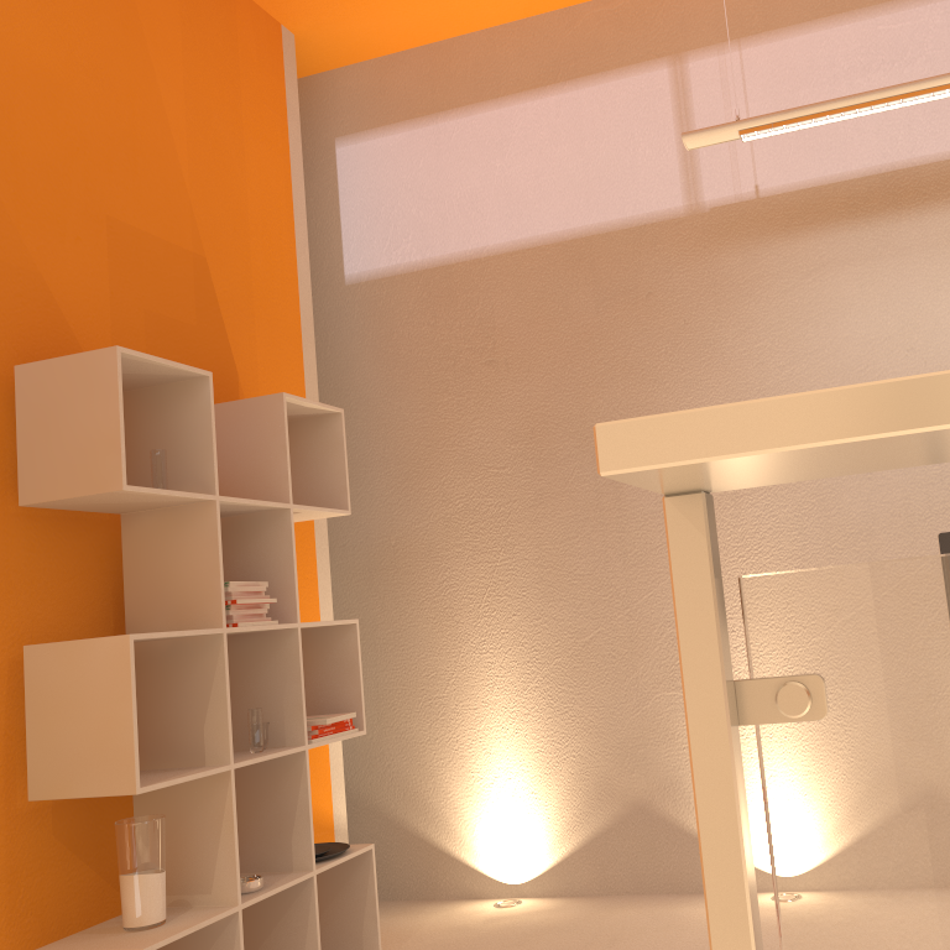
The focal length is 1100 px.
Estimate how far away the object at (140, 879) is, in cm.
305.2
